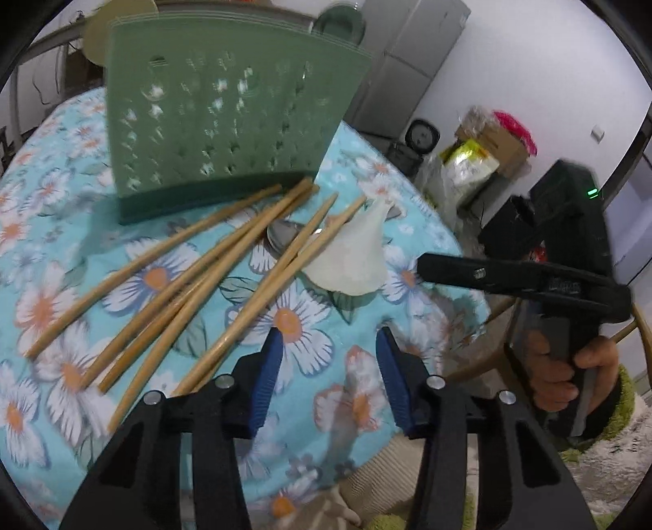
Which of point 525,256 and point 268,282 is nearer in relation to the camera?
point 268,282

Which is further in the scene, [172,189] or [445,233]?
[445,233]

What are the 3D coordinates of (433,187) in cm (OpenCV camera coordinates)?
(57.7, -47.2, 120.6)

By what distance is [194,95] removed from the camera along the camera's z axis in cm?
10.1

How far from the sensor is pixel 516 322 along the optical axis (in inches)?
13.81

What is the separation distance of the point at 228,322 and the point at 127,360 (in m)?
0.061

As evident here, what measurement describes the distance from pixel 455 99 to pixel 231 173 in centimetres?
227.3

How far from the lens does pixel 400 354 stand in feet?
0.311

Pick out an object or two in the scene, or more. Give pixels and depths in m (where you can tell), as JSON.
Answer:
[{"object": "metal spoon", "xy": [283, 237], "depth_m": 0.174}, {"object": "green perforated plastic holder", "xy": [220, 135], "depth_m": 0.136}, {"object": "grey fridge", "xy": [408, 53]}, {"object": "white spoon", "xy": [355, 257], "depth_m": 0.191}, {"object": "flowered blue cloth", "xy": [355, 404], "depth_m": 0.132}]

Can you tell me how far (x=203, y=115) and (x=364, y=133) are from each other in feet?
6.934

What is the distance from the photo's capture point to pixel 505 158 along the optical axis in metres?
1.182

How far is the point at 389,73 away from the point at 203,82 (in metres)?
1.998

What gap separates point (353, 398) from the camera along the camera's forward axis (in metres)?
0.133

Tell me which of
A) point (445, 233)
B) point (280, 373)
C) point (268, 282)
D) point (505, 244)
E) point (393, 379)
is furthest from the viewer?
point (505, 244)

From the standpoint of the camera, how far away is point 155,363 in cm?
9.6

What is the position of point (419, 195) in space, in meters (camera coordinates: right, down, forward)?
(0.123, -0.104, 0.301)

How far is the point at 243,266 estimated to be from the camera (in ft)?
0.500

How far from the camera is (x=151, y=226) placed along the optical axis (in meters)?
0.140
